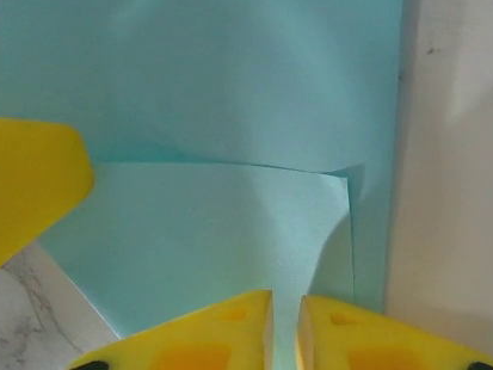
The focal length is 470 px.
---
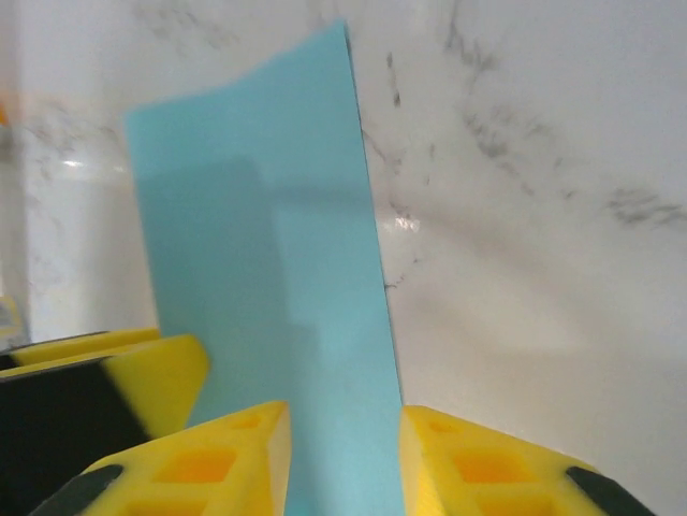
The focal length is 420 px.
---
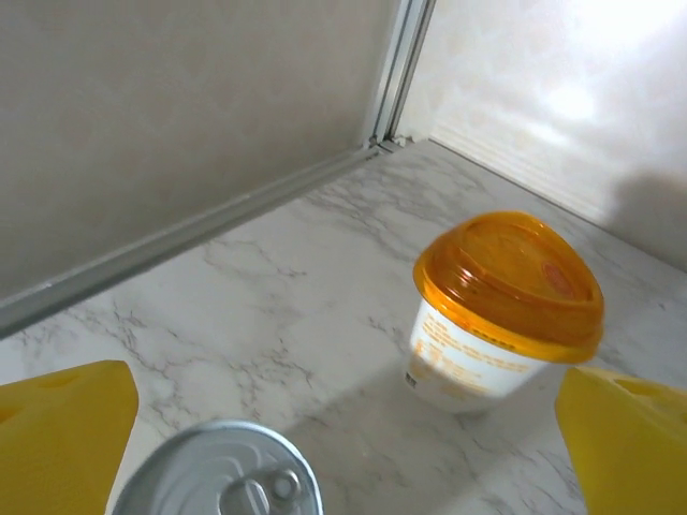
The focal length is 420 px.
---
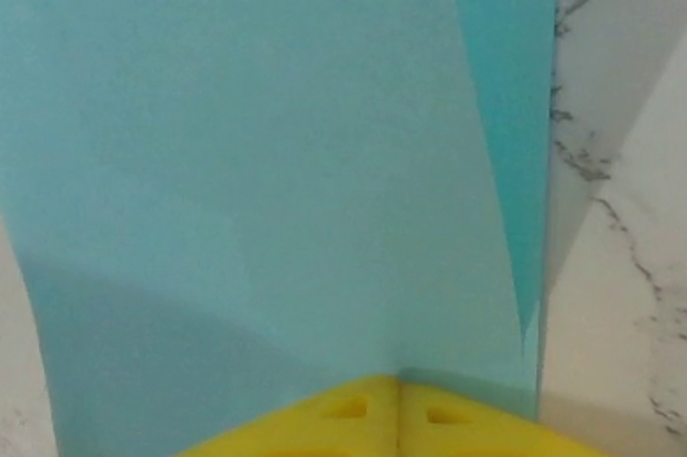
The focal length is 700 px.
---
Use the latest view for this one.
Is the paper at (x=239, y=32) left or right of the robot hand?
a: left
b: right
a
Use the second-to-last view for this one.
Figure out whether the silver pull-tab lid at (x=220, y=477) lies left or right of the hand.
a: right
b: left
b
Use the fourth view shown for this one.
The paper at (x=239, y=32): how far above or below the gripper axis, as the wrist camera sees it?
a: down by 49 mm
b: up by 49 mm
b
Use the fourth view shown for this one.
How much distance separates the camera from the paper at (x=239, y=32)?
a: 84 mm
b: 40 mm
a
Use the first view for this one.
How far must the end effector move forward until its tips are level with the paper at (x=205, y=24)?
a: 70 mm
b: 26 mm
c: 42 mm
b
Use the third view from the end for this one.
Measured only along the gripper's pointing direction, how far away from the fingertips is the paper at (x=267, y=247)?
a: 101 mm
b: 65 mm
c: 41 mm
b
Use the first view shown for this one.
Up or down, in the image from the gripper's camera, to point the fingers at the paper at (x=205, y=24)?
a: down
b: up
b
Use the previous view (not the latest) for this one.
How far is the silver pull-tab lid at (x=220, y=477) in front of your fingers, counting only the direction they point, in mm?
29 mm
